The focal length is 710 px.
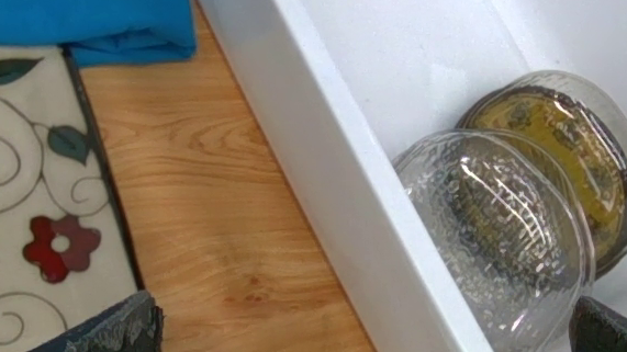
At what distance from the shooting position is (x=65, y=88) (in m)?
0.43

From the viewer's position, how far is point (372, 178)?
12.53 inches

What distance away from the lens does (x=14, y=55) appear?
43.1cm

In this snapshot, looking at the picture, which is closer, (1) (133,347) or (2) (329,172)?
(1) (133,347)

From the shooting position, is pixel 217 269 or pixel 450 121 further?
pixel 450 121

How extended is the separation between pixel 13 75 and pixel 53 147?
0.163ft

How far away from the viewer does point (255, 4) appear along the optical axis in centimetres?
37.2

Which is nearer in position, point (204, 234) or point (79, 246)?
point (79, 246)

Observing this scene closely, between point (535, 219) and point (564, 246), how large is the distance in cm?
2.6

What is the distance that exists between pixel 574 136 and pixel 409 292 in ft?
0.80

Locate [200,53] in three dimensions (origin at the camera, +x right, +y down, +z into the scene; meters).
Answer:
(-0.073, -0.080, 0.480)

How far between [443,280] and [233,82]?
232mm

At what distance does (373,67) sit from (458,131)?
0.262 ft

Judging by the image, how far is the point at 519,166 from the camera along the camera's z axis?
466 mm

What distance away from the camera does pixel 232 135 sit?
0.47 meters

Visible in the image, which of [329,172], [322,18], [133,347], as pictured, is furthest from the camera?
[322,18]

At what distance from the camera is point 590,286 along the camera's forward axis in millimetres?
458

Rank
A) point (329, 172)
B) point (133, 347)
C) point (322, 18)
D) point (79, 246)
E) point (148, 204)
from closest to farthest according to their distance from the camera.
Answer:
point (133, 347), point (329, 172), point (79, 246), point (148, 204), point (322, 18)

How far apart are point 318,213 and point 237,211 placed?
0.06 meters

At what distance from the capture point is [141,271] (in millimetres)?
414

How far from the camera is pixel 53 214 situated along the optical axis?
0.40 metres

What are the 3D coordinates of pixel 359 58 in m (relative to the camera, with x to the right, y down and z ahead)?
(0.034, -0.083, 0.517)

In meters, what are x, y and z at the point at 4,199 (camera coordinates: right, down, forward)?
(-0.168, 0.013, 0.401)
